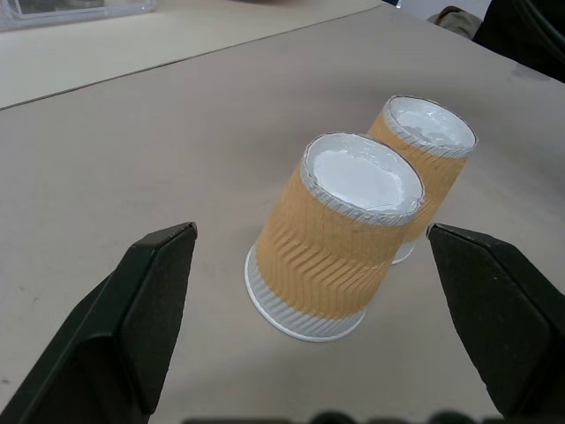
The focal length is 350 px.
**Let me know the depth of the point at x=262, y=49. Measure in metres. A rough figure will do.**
0.39

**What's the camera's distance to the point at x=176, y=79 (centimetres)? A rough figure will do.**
31

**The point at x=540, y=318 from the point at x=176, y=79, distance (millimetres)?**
318

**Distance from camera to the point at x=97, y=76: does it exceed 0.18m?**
Yes.

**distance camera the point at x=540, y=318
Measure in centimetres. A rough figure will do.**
6

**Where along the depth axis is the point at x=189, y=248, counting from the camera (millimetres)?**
95

